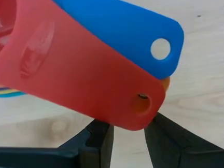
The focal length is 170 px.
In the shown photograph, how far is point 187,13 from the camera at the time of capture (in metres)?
0.127

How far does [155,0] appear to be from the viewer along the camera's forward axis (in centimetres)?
12.8

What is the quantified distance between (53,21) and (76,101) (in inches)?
1.30

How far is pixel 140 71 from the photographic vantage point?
0.242ft

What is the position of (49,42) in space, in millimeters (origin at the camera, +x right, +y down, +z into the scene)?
(-23, -16, 63)

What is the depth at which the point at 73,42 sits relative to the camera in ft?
0.213

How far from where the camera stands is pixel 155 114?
0.279 ft

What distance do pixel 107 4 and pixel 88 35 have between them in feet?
0.048

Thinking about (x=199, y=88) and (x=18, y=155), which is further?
(x=199, y=88)

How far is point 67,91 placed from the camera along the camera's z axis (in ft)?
0.231

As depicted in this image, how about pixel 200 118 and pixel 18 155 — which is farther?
pixel 200 118

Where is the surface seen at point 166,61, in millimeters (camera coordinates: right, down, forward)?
(25, -10, 79)

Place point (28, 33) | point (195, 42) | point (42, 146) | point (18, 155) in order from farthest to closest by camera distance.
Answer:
point (42, 146) > point (195, 42) > point (28, 33) > point (18, 155)

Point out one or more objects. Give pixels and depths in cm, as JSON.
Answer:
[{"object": "dark blue handle", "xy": [121, 30], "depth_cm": 7.0}]

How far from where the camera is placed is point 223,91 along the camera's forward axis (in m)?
0.132

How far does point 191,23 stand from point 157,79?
7.8 cm

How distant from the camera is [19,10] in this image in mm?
59

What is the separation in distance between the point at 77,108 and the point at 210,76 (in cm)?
11.1
